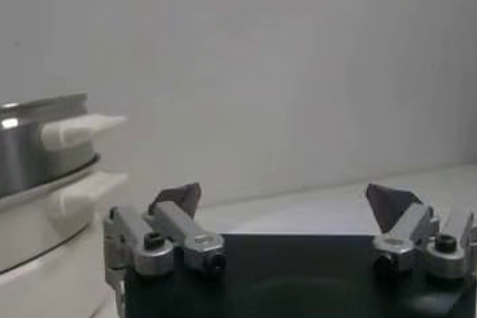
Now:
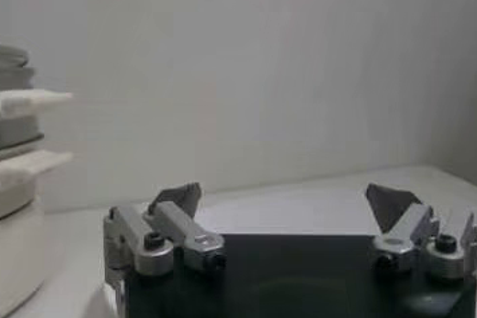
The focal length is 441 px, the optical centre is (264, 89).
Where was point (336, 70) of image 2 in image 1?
[377, 73]
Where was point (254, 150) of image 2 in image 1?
[297, 156]
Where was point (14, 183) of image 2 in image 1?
[76, 207]
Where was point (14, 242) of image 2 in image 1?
[79, 262]
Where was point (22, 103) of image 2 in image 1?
[81, 133]
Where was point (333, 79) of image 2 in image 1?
[374, 82]
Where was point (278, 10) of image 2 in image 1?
[316, 15]
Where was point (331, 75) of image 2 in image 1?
[371, 78]
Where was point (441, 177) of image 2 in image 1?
out of view
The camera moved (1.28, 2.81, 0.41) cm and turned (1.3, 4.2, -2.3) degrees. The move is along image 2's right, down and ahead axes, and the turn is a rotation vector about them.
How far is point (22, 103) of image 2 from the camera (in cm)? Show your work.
In image 1: (81, 133)
Lens distortion: small
With the camera's turn undone = (81, 133) rotated by (-1.3, -4.2, 2.3) degrees = (39, 136)
Disparity in y = 136 − 103 = 33 px
Pixels from centre = 136 − 89 = 47 px
Depth = (focal length × move down − pixels from centre × move ahead) ÷ disparity = (441 × 2.81 − 47 × 0.41) ÷ 33 = (1239.21 − 19.27) ÷ 33 = 1219.94 ÷ 33 = 37.0 cm
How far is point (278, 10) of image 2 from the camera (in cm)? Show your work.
In image 1: (316, 15)
Lens distortion: small
With the camera's turn undone = (316, 15) rotated by (-1.3, -4.2, 2.3) degrees = (286, 27)
Disparity in y = 27 − 10 = 17 px
Pixels from centre = 27 − 89 = -62 px
Depth = (focal length × move down − pixels from centre × move ahead) ÷ disparity = (441 × 2.81 − (-62) × 0.41) ÷ 17 = (1239.21 − (-25.42)) ÷ 17 = 1264.63 ÷ 17 = 74.4 cm
